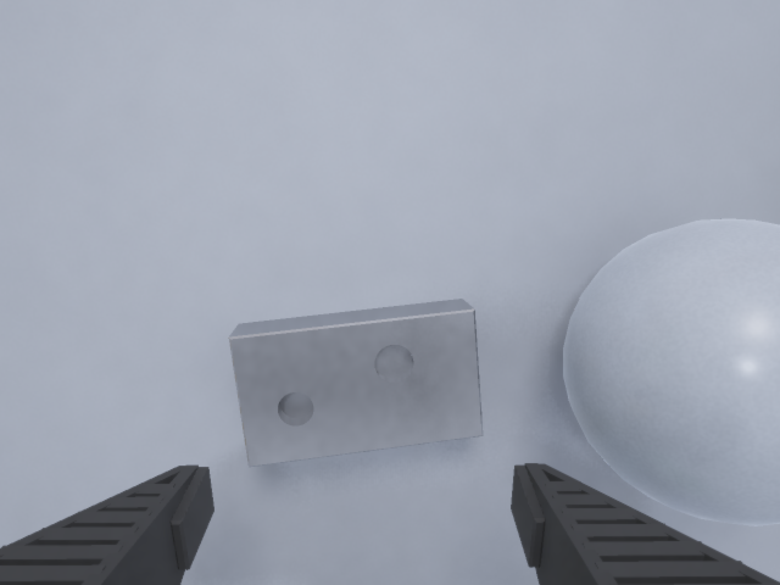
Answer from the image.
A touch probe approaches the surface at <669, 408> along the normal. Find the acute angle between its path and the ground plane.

40 deg.

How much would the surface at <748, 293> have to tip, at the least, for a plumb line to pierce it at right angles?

50 deg.

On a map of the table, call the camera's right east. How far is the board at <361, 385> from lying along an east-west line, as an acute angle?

5 deg.

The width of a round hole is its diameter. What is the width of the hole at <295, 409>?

9 millimetres.

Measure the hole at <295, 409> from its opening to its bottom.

5 millimetres.

